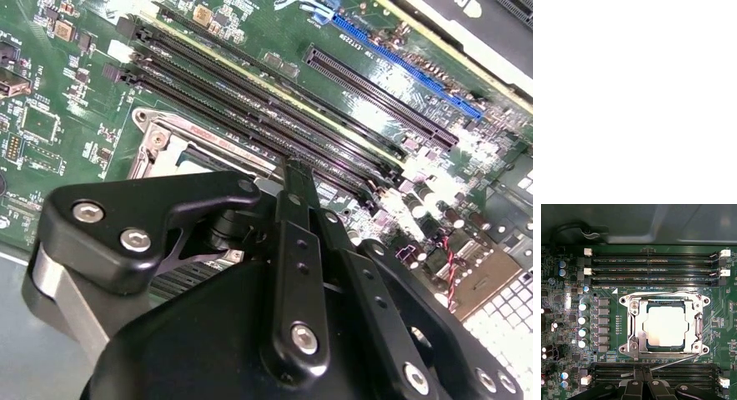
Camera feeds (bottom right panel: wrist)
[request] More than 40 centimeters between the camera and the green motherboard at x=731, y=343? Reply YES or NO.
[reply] NO.
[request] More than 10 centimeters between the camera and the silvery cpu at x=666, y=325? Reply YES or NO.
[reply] YES.
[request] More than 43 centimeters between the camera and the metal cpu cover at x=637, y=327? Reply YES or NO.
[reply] NO.
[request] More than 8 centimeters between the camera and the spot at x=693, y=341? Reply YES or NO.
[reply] YES.
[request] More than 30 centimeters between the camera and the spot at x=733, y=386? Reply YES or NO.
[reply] NO.
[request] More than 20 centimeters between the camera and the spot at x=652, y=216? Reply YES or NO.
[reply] NO.
